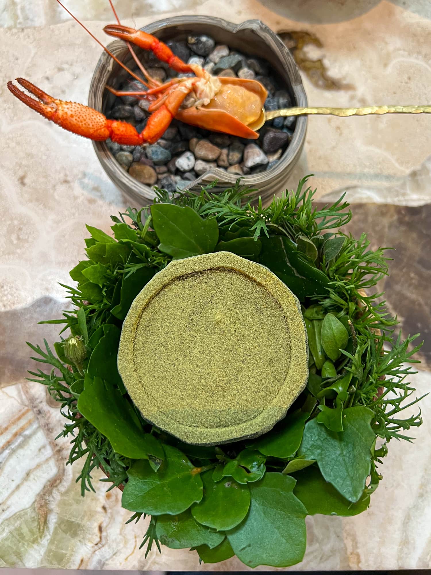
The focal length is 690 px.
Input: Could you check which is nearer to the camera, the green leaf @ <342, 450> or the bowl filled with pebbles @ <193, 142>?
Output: the green leaf
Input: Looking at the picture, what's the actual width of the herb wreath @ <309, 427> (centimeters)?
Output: 15.6 cm
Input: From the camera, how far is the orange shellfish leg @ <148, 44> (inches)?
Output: 14.8 in
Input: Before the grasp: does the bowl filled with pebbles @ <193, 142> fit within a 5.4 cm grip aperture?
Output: nope
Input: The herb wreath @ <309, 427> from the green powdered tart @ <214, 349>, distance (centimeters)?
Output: 4.8 cm
